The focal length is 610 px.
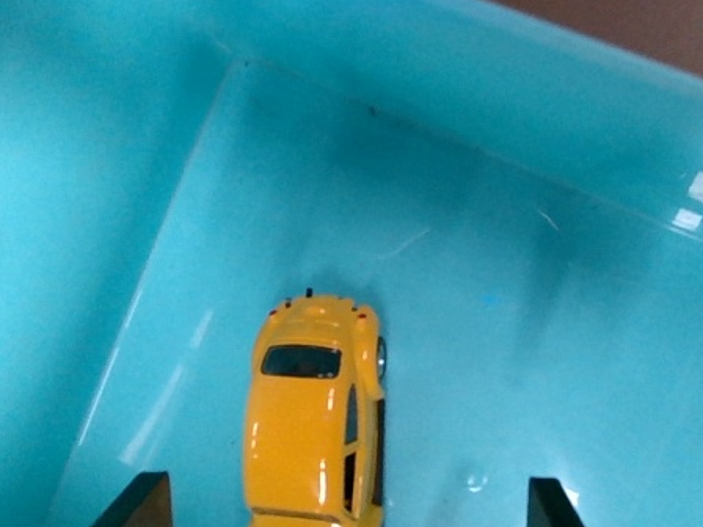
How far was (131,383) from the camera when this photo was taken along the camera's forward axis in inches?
9.82

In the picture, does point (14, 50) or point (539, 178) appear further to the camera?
point (539, 178)

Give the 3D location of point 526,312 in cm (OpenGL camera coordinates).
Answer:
(6.2, -1.7, -21.1)

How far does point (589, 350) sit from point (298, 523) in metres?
0.12

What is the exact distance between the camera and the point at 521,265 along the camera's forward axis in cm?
21.1

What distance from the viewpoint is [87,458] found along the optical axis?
25.4 cm

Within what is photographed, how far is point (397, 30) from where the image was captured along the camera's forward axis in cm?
15.6

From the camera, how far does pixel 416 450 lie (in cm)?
22.1

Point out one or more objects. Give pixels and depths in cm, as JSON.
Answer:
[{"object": "bin floor", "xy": [628, 363], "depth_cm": 20.2}, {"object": "yellow beetle car", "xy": [316, 443], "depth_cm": 19.5}]

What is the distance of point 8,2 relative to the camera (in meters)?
0.15

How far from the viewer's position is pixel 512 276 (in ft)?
0.70

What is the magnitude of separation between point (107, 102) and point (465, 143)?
11.9 cm

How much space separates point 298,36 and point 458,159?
6.9 cm

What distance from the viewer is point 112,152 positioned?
20.7 cm

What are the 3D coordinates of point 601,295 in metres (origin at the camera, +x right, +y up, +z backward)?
(0.087, -0.011, -0.204)

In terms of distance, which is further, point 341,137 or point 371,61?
point 341,137

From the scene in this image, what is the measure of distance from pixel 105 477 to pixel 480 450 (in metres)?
0.15
